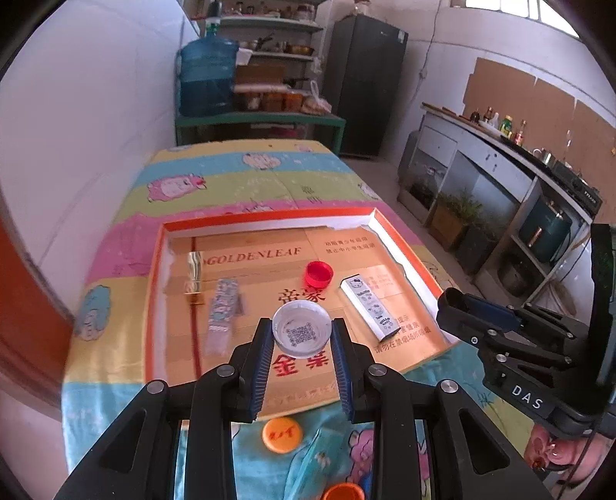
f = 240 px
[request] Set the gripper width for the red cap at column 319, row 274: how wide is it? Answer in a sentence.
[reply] To fit around the red cap at column 319, row 274, the fingers should spread 3.1 cm.
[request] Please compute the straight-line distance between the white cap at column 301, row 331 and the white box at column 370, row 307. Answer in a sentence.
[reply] The direct distance between the white cap at column 301, row 331 and the white box works out to 13.3 cm.
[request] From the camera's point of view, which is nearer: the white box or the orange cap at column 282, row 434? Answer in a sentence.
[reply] Between the white box and the orange cap at column 282, row 434, the lens is nearest to the orange cap.
